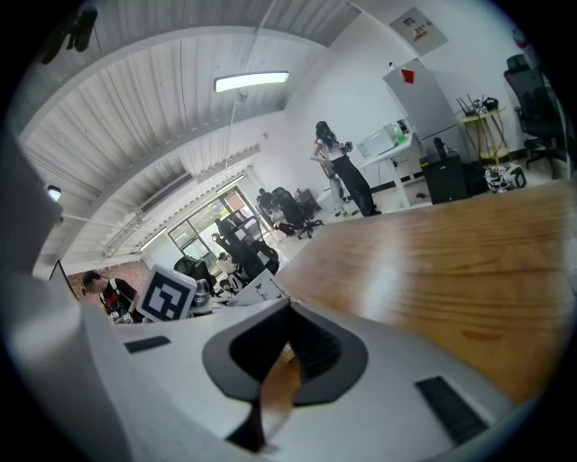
Quick one: the spot at pixel (335,208) nearer the lens than the spot at pixel (398,197)? Format: JSON
=> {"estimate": false}
What distance is the spot at pixel (347,207) from the camera at? (in m) A rough figure will do. Format: JSON
=> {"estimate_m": 2.7}
the depth at the spot at pixel (399,141)? (in m) A rough figure will do. Format: JSON
=> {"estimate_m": 1.1}
How far off is the spot at pixel (288,192) from whoever took this picture? (in m) A rough figure will do. Format: JSON
=> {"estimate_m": 2.4}
how far between the spot at pixel (324,204) and the spot at pixel (399,141)
(in m) A rough figure will do. Format: JSON
=> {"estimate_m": 2.0}
Please report the distance between the lens and the spot at pixel (324,204). (in m) A rough figure will do. Format: JSON
=> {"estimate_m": 2.9}
